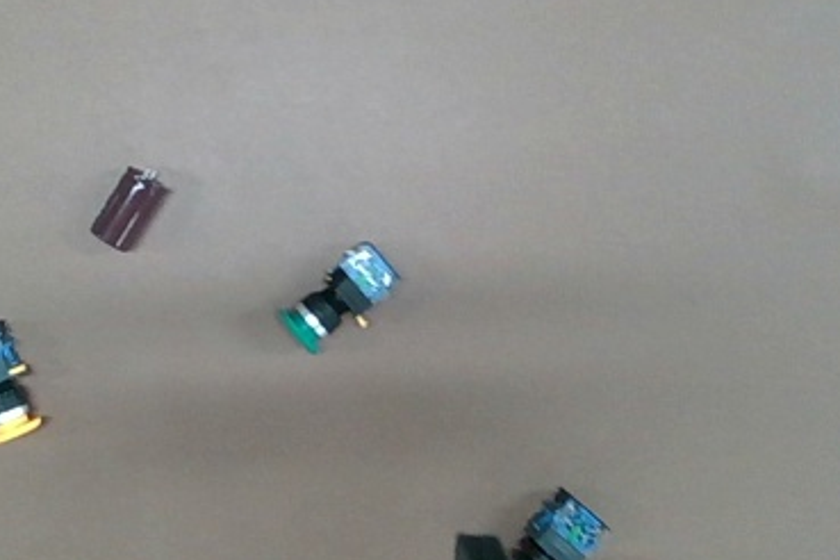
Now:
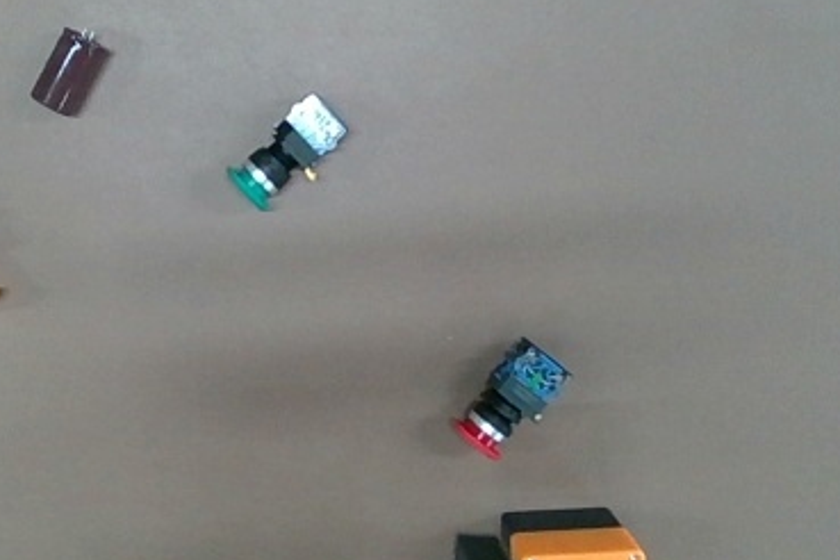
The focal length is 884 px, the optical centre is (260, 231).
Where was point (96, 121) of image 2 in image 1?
[152, 258]
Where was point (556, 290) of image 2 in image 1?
[594, 442]
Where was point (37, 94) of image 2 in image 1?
[96, 229]
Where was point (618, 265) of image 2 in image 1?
[654, 419]
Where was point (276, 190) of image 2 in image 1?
[327, 334]
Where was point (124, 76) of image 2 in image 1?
[181, 215]
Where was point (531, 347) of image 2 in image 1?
[570, 498]
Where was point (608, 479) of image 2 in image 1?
out of view
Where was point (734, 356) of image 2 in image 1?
[765, 513]
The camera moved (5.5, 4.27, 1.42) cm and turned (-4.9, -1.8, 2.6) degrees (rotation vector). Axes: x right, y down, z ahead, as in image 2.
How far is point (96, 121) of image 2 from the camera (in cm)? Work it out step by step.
In image 1: (152, 258)
Lens distortion: small
With the camera's turn undone = (152, 258) rotated by (4.9, 1.8, -2.6) degrees = (180, 187)
Shift in x = 180 − 96 = 84 px
Pixels from centre = 180 − 260 = -80 px
Depth = (focal length × move right − pixels from centre × move ahead) ÷ shift = (884 × 5.5 − (-80) × 1.42) ÷ 84 = (4862 − (-113.6)) ÷ 84 = 4975.6 ÷ 84 = 59.2 cm
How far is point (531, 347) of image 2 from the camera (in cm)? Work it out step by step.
In image 1: (570, 498)
Lens distortion: small
With the camera's turn undone = (570, 498) rotated by (4.9, 1.8, -2.6) degrees = (605, 405)
Shift in x = 605 − 531 = 74 px
Pixels from centre = 605 − 260 = 345 px
Depth = (focal length × move right − pixels from centre × move ahead) ÷ shift = (884 × 5.5 − 345 × 1.42) ÷ 74 = (4862 − 489.9) ÷ 74 = 4372.1 ÷ 74 = 59.1 cm
